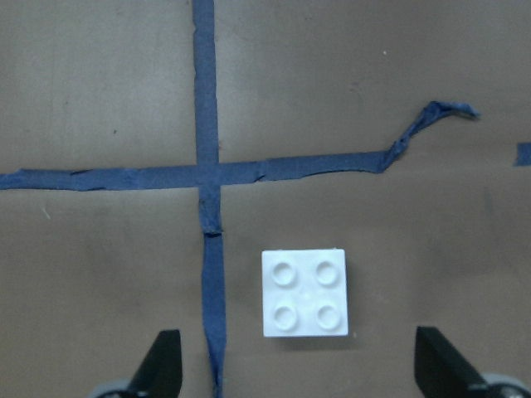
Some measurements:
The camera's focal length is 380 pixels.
[request] what correction lines the end effector up with the block? horizontal and vertical
Give it in inches. Roughly is fine. Answer in JSON. Use signs: + is right and up.
[reply] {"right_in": 0, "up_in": 1}
